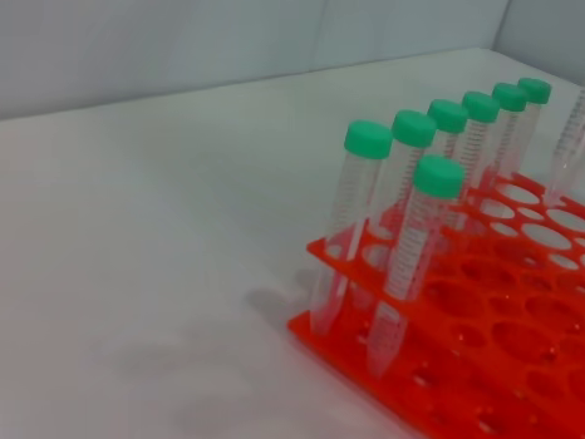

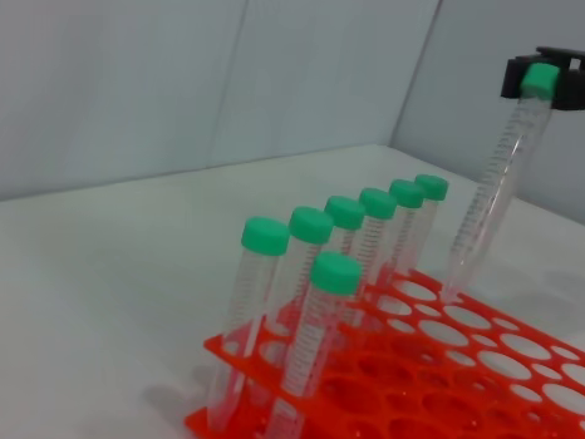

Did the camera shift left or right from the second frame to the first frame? left
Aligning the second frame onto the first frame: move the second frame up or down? up
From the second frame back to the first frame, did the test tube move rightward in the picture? yes
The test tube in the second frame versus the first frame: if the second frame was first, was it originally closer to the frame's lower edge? yes
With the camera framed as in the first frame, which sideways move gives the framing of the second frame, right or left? right
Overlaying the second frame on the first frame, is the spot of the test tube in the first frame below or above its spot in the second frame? above
